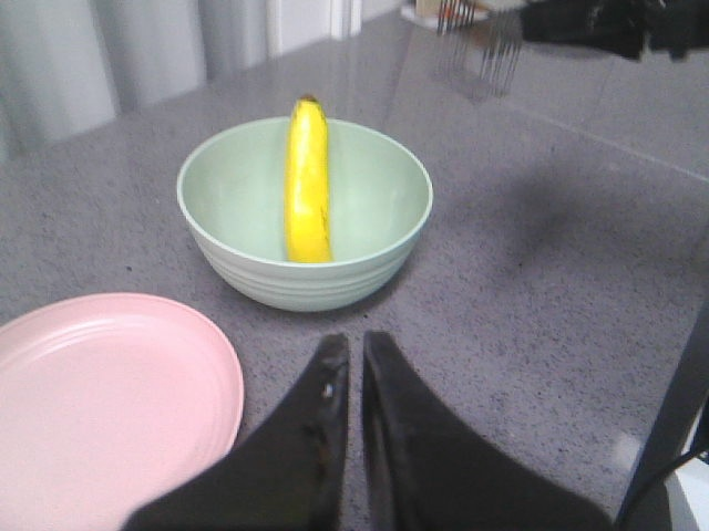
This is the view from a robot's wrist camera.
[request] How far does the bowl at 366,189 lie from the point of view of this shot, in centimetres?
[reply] Approximately 50.5 centimetres.
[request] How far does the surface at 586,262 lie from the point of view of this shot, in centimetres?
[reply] Approximately 52.2 centimetres.
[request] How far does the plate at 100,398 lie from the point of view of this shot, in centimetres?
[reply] Approximately 37.2 centimetres.
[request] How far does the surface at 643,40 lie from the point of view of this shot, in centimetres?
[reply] Approximately 31.2 centimetres.
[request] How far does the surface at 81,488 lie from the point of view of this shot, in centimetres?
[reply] Approximately 32.7 centimetres.
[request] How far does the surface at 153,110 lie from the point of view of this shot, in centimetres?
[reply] Approximately 68.5 centimetres.
